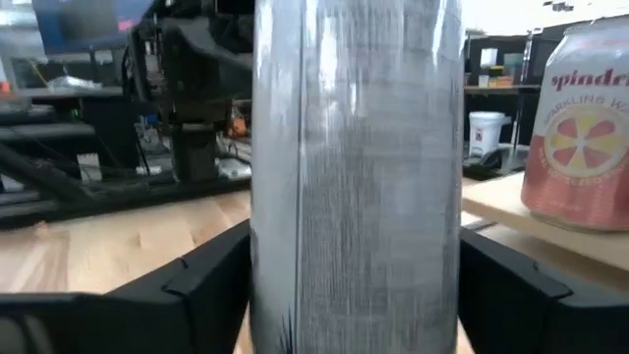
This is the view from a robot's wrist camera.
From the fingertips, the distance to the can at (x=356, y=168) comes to 0.047 m.
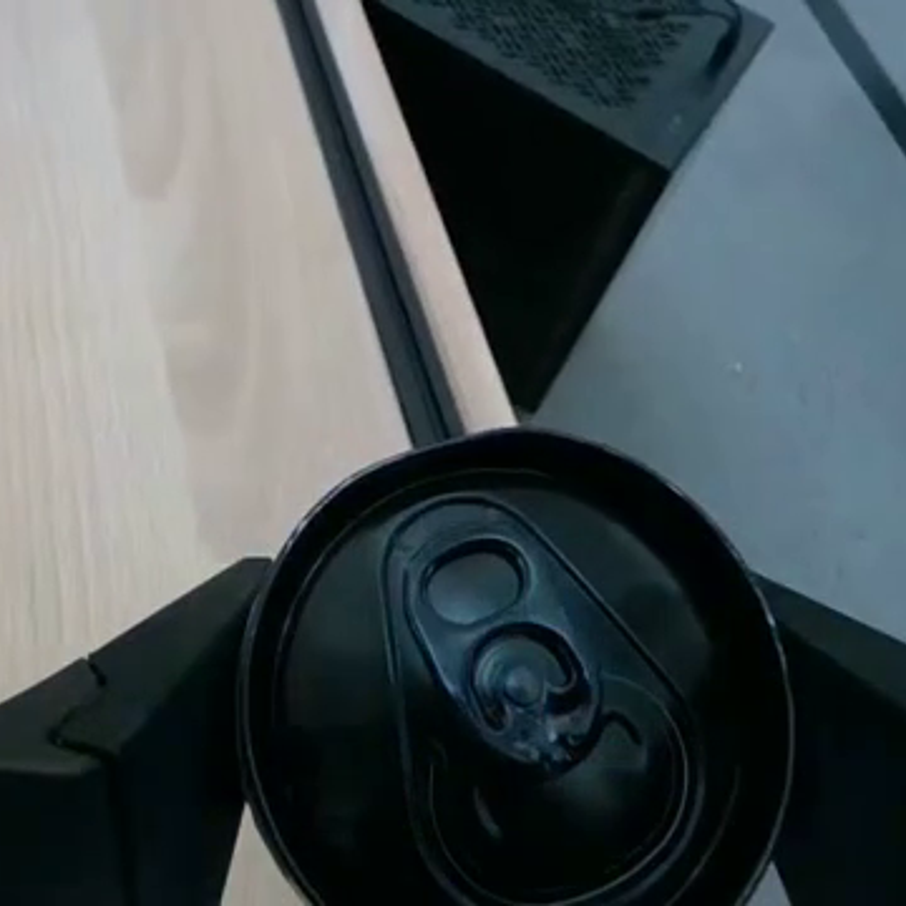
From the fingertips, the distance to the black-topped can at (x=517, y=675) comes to 0.024 m.
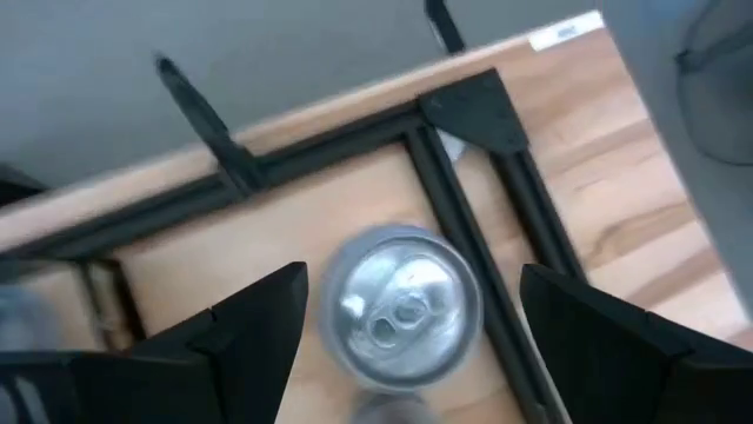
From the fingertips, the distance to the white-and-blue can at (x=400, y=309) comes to 0.025 m.
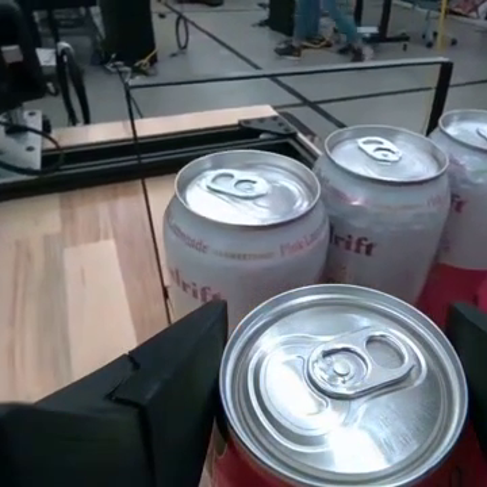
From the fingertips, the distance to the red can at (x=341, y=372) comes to 0.020 m.
